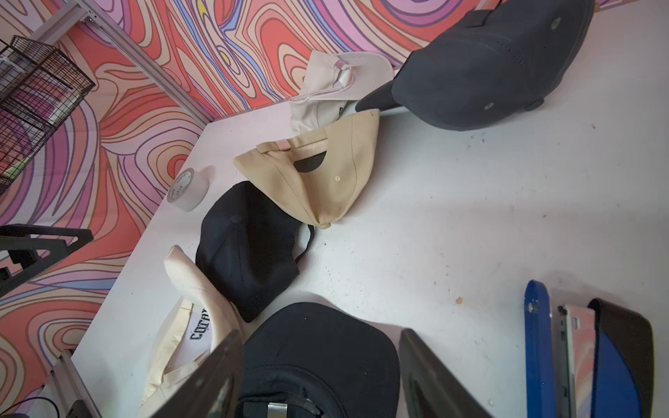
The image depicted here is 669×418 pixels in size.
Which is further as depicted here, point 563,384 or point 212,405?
point 563,384

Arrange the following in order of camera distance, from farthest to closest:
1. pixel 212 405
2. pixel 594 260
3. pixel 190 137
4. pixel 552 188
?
pixel 190 137 → pixel 552 188 → pixel 594 260 → pixel 212 405

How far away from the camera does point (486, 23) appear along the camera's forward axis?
8.69 inches

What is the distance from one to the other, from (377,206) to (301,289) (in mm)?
156

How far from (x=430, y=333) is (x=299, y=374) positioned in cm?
14.0

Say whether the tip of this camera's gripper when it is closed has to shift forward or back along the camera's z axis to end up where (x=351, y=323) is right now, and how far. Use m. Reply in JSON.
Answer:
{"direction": "forward", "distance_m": 0.163}

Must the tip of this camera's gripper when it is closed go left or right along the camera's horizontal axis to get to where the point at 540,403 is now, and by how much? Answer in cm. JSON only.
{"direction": "right", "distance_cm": 16.1}

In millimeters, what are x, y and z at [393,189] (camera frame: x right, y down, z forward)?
(100, -26, 336)

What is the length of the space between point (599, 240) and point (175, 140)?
3.161 ft

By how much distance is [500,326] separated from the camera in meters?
0.22

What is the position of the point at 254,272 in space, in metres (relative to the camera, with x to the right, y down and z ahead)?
(-0.089, 0.076, 0.302)

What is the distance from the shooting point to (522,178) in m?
0.26

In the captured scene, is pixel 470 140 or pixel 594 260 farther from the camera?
pixel 470 140

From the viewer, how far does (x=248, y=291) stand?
30.2 centimetres

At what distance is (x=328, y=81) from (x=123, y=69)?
0.62 metres

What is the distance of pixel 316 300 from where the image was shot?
0.32m

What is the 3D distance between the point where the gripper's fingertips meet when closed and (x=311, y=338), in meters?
0.19

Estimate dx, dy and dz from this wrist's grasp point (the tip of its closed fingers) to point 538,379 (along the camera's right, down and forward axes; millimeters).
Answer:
(166, 72, 85)

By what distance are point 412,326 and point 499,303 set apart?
0.277ft

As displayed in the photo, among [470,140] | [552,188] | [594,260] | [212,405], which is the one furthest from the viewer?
[470,140]

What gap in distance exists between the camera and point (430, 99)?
0.26 m

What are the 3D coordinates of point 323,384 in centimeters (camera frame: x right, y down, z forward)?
(0.0, 15.9, 22.7)

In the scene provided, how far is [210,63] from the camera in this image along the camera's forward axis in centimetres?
64.5

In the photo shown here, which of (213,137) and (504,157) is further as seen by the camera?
(213,137)

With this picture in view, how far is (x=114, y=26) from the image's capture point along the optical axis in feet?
2.08

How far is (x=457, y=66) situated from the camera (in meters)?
0.23

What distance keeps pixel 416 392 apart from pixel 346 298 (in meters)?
0.22
